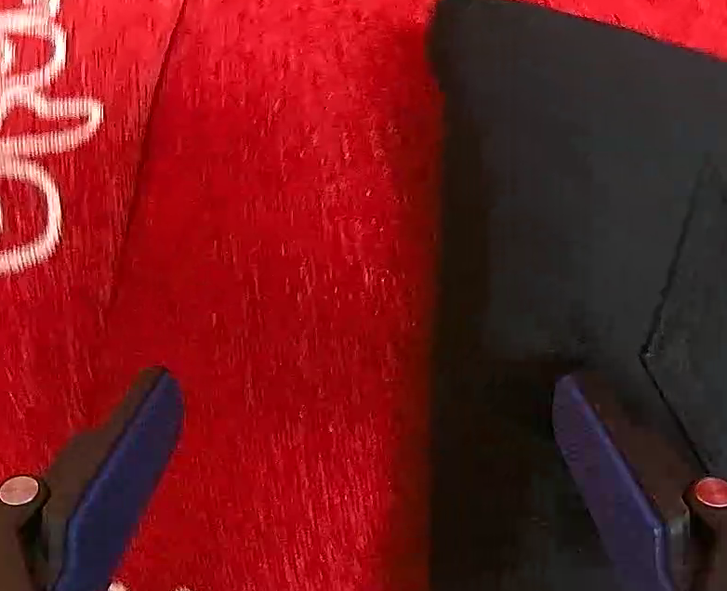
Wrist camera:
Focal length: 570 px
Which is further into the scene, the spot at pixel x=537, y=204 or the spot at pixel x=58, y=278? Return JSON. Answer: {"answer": "spot at pixel x=58, y=278"}
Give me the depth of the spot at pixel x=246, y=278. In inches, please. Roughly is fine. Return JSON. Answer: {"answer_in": 7}
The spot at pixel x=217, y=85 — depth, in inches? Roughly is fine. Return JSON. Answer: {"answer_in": 8}
